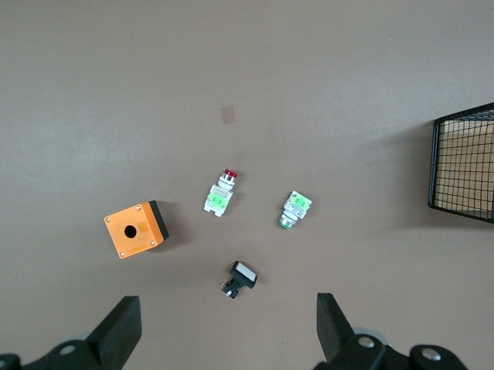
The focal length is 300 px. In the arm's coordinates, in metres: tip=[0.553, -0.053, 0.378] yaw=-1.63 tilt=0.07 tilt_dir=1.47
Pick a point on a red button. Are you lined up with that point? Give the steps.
Red button: at (220, 194)
Going straight down, the gripper lands at: (258, 204)
Error right in the picture: about -0.065 m
Error up in the picture: about 0.021 m
Picture right, in the arm's axes = (cos(yaw), sin(yaw)) = (cos(-1.63), sin(-1.63)) = (-0.059, -0.998)
Picture up, in the arm's axes = (-sin(yaw), cos(yaw)) = (0.998, -0.059)
Move = error right * picture right + error up * picture up = -0.065 * (-0.059, -0.998) + 0.021 * (0.998, -0.059) = (0.025, 0.064) m
New position = tip + move = (0.553, -0.053) + (0.025, 0.064) = (0.578, 0.011) m
Distance to move = sqrt(0.025^2 + 0.064^2) = 0.069 m
Lined up (within 0.02 m)? 0.069 >= 0.02, so no
